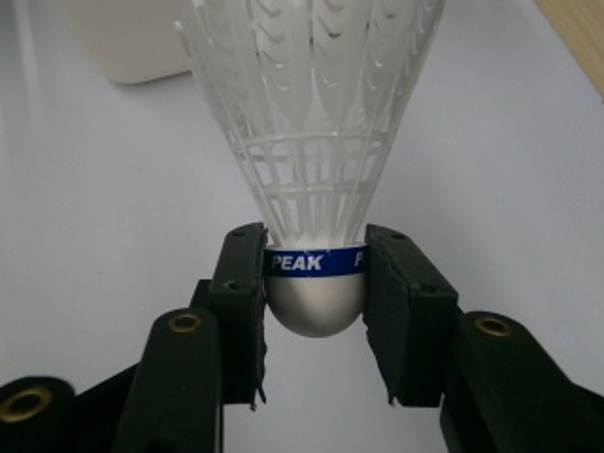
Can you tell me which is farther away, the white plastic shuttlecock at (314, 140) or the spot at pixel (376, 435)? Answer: The spot at pixel (376, 435)
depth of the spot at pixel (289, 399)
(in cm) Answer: 23.0 centimeters
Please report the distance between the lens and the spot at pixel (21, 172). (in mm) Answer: 265 millimeters
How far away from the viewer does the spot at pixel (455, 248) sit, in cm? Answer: 26.8 centimeters
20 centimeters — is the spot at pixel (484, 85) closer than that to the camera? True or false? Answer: False
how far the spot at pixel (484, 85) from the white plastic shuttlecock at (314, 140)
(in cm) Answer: 28.9 centimeters
